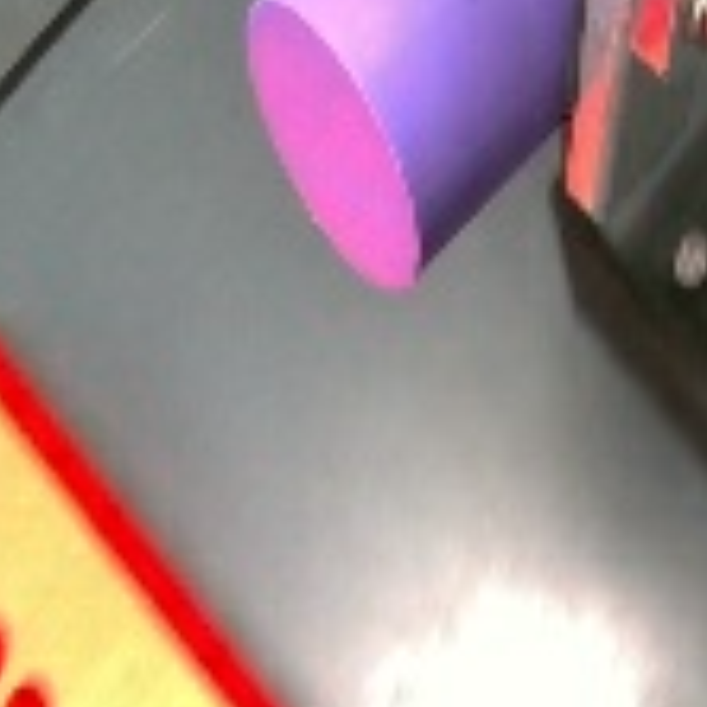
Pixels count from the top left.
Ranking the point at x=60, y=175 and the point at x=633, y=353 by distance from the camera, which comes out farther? the point at x=60, y=175
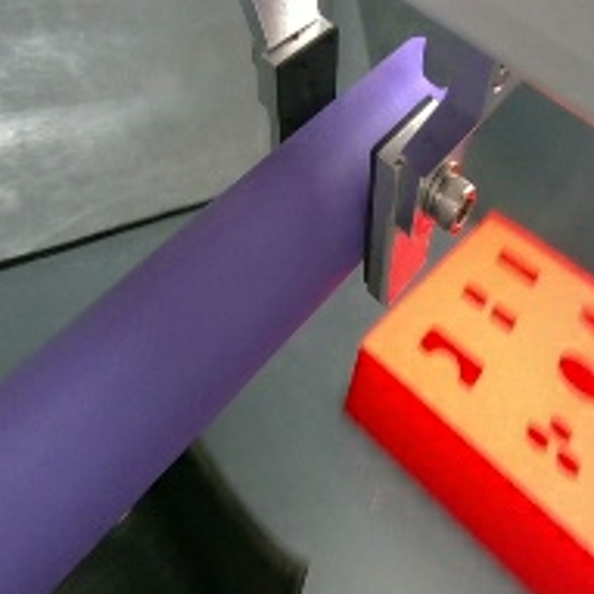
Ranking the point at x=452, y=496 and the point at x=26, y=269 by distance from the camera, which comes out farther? the point at x=26, y=269
